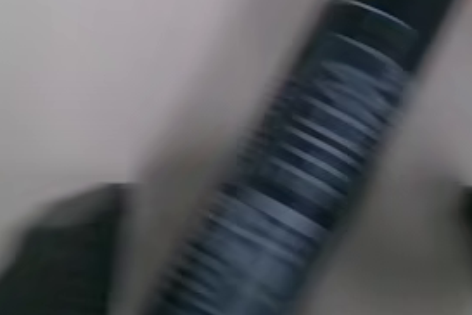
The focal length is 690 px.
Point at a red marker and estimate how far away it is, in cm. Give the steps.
Pixel: (277, 213)
Endpoints: (252, 135), (357, 196)
Span in the image = √((357 - 252)² + (196 - 135)²) = 121 px
Actual span ≈ 1.6 cm
Depth = focal length · actual span / span in the image = 690 · 1.6 / 121 = 9.1 cm
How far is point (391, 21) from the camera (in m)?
0.093
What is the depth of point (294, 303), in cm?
9.1
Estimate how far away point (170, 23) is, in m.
0.111
